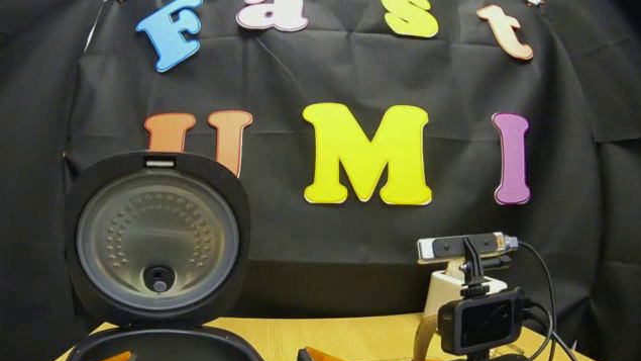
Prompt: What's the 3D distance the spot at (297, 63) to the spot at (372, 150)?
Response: Roughly 0.343 meters

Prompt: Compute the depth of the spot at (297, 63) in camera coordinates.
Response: Roughly 0.858 meters

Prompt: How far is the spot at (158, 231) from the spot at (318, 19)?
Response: Roughly 0.869 meters

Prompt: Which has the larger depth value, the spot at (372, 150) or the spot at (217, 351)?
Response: The spot at (372, 150)

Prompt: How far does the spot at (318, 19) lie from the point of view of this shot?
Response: Roughly 0.883 meters

